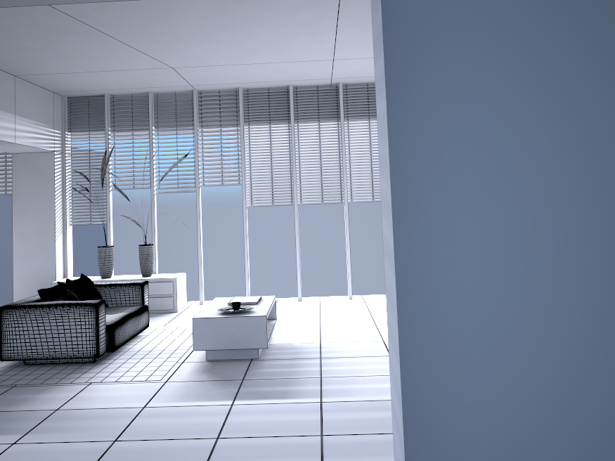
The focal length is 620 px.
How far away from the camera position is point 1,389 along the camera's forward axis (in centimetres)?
491

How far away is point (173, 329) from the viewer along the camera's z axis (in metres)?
7.08

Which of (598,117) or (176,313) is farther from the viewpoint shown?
(176,313)

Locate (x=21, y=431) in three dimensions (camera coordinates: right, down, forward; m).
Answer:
(-1.77, 1.24, 3.96)

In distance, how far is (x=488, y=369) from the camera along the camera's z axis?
2557 mm

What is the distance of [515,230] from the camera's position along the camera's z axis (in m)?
2.53

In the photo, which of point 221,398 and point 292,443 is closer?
point 292,443

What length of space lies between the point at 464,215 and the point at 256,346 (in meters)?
3.31

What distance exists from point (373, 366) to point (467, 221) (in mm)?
2895

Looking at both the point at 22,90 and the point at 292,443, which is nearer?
the point at 292,443

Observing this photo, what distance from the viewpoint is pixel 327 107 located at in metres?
8.80

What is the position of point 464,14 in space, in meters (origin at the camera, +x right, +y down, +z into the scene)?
(0.65, -0.89, 2.50)

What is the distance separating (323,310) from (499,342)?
549cm

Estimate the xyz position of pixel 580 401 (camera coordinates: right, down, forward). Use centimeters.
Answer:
(107, 67, 255)

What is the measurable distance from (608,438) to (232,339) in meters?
3.45

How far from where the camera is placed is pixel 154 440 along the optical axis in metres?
3.74

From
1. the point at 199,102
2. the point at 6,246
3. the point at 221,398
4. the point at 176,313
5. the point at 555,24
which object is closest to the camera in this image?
the point at 555,24

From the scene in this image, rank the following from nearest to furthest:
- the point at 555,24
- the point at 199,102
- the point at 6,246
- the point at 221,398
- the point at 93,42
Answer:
the point at 555,24 → the point at 221,398 → the point at 93,42 → the point at 199,102 → the point at 6,246

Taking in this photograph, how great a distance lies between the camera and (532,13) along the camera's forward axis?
2.49m

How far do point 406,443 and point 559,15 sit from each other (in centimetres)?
184

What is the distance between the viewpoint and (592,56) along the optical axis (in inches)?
98.3

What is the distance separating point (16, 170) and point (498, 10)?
7.73 metres

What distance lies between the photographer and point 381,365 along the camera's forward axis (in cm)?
523
